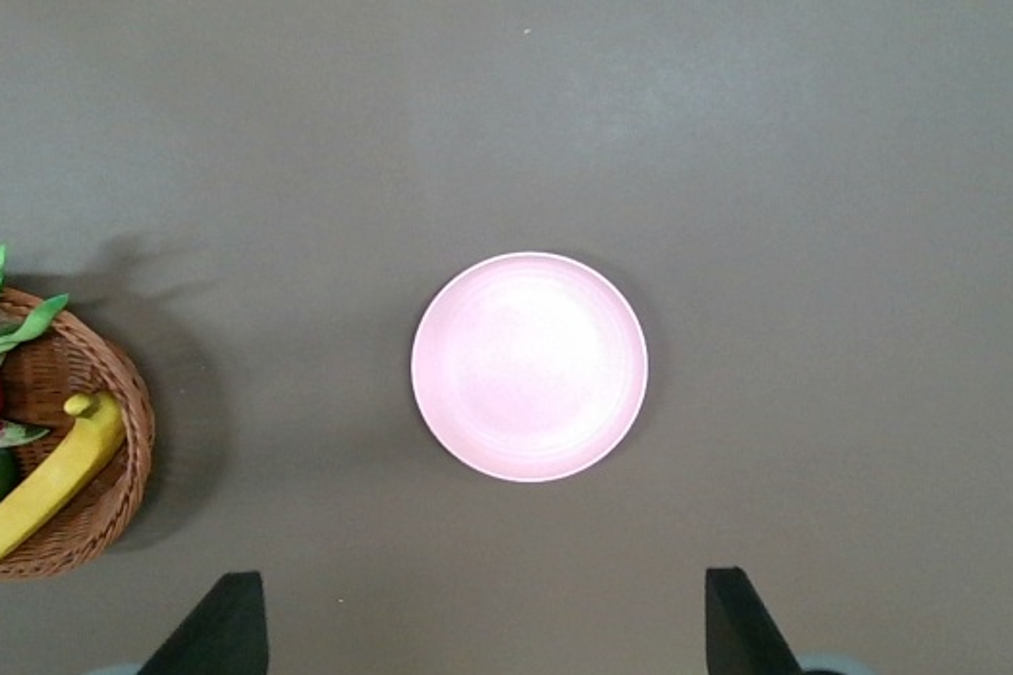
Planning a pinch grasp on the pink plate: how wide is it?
About 197 mm.
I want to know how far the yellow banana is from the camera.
About 600 mm.
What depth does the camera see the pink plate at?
About 638 mm.
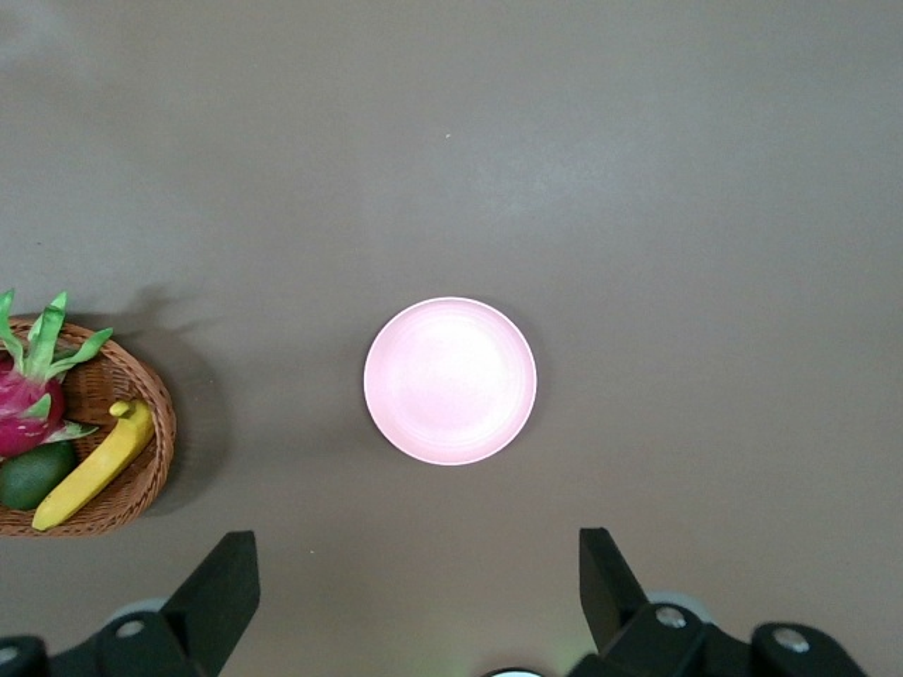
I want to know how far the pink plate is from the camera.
About 637 mm.
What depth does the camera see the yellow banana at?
About 599 mm.
